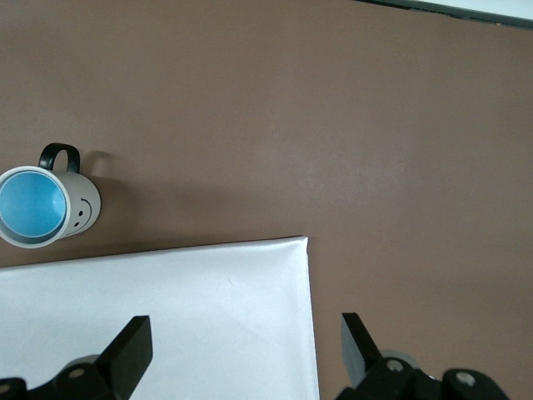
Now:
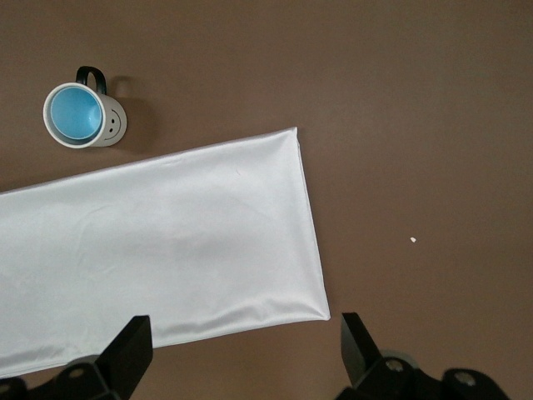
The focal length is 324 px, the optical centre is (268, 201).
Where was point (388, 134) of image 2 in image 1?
[412, 253]
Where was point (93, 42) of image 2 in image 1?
[72, 109]
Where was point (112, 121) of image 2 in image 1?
[80, 213]
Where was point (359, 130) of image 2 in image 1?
[379, 245]
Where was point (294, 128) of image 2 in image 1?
[304, 238]
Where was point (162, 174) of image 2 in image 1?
[137, 275]
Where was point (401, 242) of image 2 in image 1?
hidden
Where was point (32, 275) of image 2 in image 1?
out of view
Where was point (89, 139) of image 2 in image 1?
[45, 238]
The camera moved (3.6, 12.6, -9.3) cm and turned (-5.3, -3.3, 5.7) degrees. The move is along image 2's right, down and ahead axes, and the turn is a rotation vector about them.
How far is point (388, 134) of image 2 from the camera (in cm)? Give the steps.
Match in image 1: (412, 253)
Lens distortion: small
Corrected for the turn = (412, 253) rotated by (5.3, 3.3, -5.7) degrees = (437, 208)
Disparity in y = 208 - 134 = 74 px
Pixels from centre = 208 - 201 = 7 px
Depth = (focal length * move down - pixels from centre * move ahead) / disparity = (324 * 12.6 - 7 * (-9.3)) / 74 = (4082.4 - (-65.1)) / 74 = 4147.5 / 74 = 56.0 cm
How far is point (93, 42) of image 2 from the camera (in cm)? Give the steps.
Match in image 1: (72, 109)
Lens distortion: small
Corrected for the turn = (72, 109) rotated by (5.3, 3.3, -5.7) degrees = (82, 99)
Disparity in y = 99 - 42 = 57 px
Pixels from centre = 99 - 201 = -102 px
Depth = (focal length * move down - pixels from centre * move ahead) / disparity = (324 * 12.6 - (-102) * (-9.3)) / 57 = (4082.4 - 948.6) / 57 = 3133.8 / 57 = 55.0 cm
